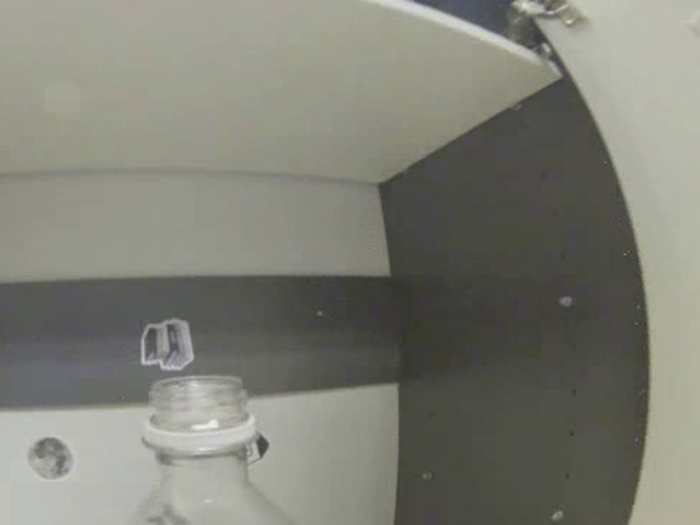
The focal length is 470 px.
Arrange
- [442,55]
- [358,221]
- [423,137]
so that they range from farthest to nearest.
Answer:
1. [358,221]
2. [423,137]
3. [442,55]

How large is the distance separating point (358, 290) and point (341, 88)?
23.7 centimetres

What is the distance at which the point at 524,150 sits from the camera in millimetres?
334

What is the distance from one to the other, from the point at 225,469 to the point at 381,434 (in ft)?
1.282

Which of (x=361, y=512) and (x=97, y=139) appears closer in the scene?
(x=97, y=139)

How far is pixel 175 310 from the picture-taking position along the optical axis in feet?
1.231

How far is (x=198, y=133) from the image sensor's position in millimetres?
348

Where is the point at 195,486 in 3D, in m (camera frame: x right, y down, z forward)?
(-0.036, 0.063, 0.097)

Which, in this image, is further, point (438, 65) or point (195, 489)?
point (438, 65)

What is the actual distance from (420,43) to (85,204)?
31.0 centimetres

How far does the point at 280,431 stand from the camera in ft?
1.317

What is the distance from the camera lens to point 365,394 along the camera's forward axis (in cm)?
45.8

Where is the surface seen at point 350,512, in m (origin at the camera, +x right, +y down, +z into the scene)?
(0.018, 0.292, 0.423)

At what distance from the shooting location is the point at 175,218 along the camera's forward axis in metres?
0.396

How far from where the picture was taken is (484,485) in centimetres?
34.6

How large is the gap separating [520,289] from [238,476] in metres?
0.290

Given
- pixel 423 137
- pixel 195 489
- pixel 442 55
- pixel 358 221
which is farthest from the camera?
pixel 358 221

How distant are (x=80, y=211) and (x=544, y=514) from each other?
47.5 cm

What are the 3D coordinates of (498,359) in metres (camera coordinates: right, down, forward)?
(0.125, 0.082, 0.357)

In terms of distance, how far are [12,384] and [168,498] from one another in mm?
299

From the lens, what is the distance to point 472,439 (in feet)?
1.214

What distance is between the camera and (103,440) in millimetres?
316

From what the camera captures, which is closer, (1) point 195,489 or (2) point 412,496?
(1) point 195,489
